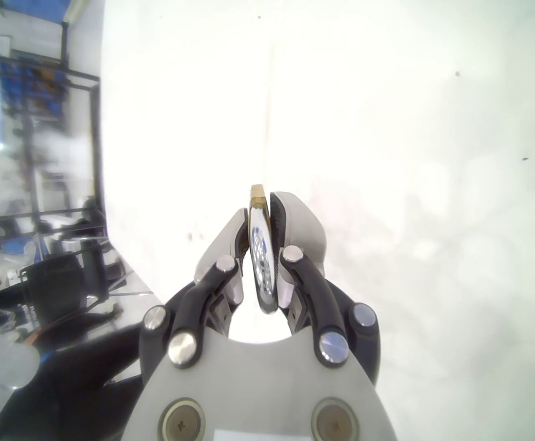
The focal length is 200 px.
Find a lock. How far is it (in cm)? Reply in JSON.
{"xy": [260, 250], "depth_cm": 9.7}
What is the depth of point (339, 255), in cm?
14.1
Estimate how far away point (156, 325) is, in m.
0.068
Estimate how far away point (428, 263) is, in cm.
10.9
